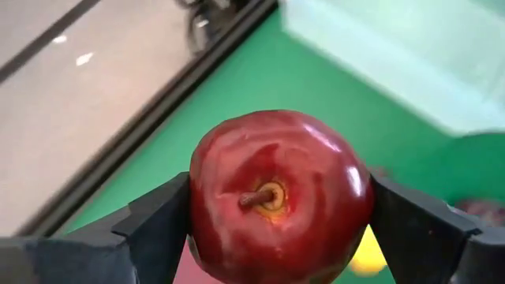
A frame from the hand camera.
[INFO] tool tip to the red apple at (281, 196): 2.9 centimeters
